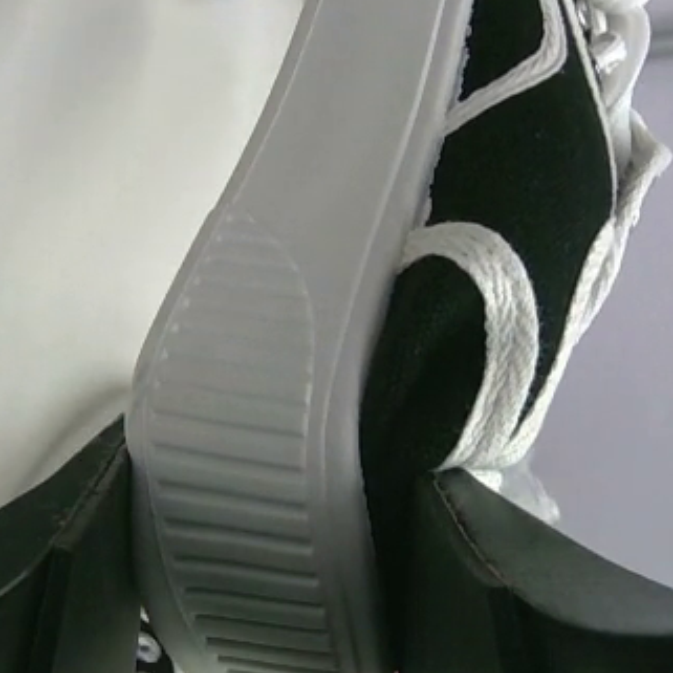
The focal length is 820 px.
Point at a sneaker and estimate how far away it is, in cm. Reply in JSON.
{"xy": [451, 143], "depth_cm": 13.0}
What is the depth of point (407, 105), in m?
0.127
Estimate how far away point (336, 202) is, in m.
0.120
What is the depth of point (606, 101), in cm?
16.1
